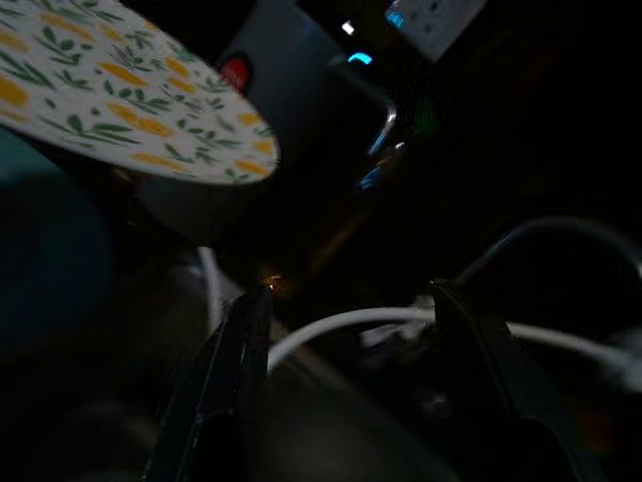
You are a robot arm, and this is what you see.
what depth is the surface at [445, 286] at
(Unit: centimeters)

10.7 centimeters

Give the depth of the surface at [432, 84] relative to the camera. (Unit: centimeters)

46.3 centimeters

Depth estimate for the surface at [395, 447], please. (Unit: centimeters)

45.0 centimeters

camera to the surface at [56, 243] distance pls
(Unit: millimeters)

281 millimeters

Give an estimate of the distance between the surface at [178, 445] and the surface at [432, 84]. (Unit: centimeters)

47.4 centimeters

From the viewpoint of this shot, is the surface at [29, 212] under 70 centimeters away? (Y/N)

Y

